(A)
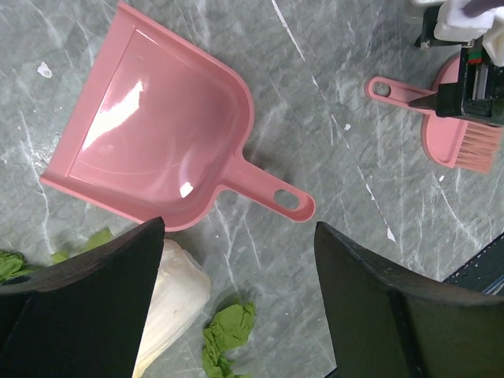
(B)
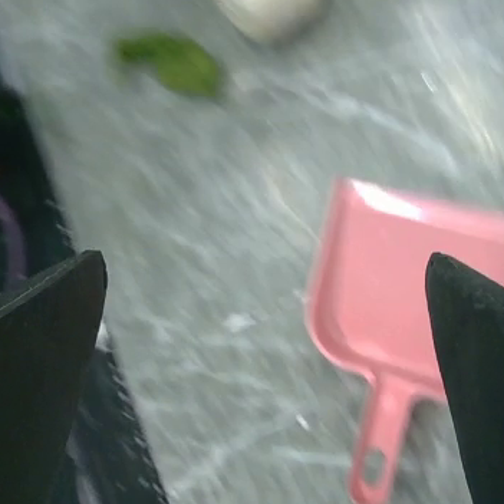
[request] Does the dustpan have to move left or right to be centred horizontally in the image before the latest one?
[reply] Right.
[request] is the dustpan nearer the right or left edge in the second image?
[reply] Right.
